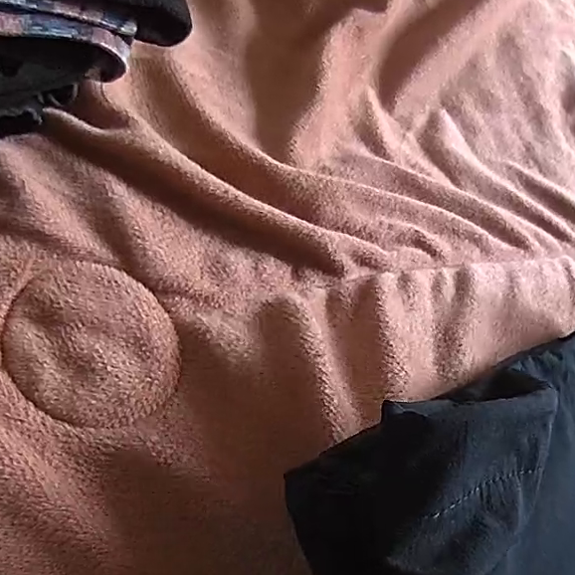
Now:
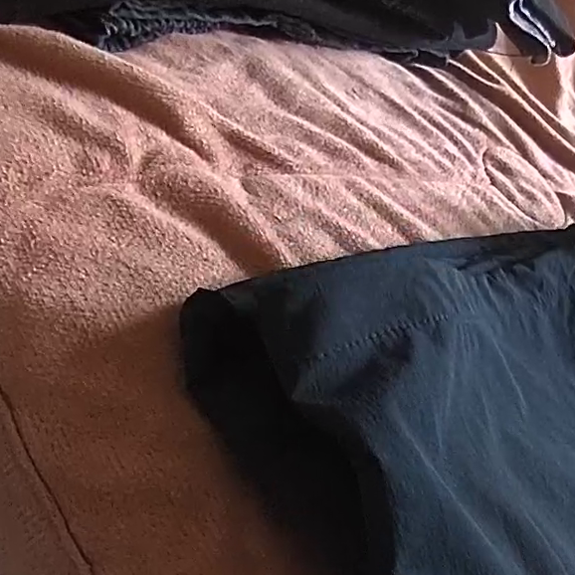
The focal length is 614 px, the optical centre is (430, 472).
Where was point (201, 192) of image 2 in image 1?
out of view
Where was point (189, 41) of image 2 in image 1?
out of view
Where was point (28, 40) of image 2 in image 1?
out of view
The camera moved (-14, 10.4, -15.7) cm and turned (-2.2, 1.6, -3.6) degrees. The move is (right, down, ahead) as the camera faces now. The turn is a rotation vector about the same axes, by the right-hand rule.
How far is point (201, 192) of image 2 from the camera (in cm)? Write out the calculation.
Same point in image 1: out of view, so can't triangulate
Depth by eye ~ 15.6 cm
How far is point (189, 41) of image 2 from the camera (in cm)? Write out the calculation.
Same point in image 1: out of view, so can't triangulate
Depth by eye ~ 18.4 cm
